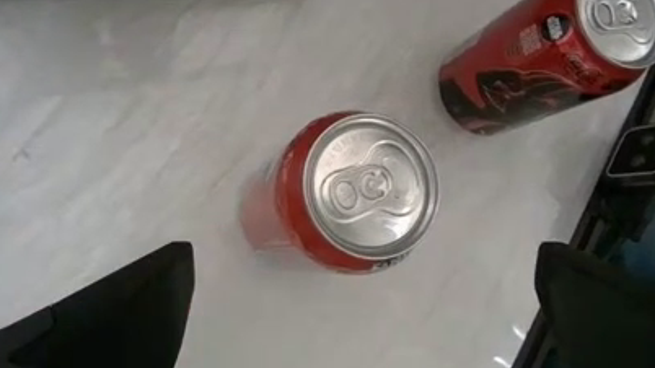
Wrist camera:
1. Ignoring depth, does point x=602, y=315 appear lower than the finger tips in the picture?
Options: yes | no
yes
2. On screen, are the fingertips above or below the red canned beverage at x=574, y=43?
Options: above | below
below
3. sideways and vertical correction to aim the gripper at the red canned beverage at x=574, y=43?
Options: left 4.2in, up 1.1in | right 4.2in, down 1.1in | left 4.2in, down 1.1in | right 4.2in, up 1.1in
right 4.2in, up 1.1in
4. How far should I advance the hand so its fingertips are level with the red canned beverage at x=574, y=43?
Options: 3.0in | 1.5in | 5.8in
5.8in
